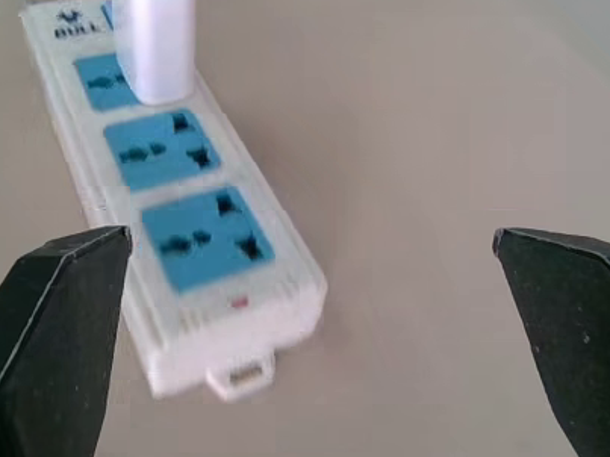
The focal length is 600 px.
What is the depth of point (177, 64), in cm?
21.2
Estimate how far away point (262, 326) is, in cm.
18.2
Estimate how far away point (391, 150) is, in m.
0.273
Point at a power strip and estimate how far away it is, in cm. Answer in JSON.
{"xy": [223, 285], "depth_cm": 17.7}
